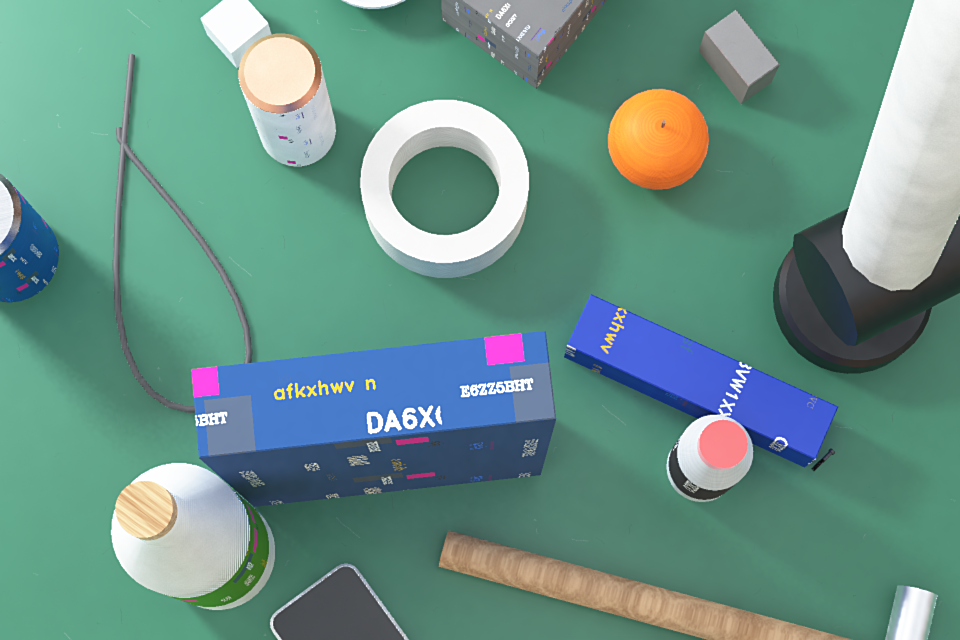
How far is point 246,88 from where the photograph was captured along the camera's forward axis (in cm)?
123.8

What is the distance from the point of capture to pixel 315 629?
4.250 ft

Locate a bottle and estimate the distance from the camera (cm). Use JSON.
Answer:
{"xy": [192, 537], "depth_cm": 108.4}

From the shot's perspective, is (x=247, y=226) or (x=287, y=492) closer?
(x=287, y=492)

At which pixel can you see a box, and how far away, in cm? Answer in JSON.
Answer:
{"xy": [699, 380], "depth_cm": 129.0}

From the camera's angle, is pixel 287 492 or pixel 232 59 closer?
pixel 287 492

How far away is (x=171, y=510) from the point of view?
1018mm

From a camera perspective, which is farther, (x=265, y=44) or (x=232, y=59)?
(x=232, y=59)

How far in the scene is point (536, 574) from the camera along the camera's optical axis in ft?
4.217

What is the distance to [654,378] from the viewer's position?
1.291 meters

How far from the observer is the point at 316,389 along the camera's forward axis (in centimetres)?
106.5

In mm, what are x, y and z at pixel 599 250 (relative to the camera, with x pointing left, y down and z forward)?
(-83, -48, 1354)

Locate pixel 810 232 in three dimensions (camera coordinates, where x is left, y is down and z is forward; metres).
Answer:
(-0.204, -0.054, 1.208)

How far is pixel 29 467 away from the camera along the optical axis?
1324 mm

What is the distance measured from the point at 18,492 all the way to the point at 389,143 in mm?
345

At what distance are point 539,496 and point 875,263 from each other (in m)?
0.297

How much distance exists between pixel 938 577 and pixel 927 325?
172 millimetres

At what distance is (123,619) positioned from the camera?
1.305 m
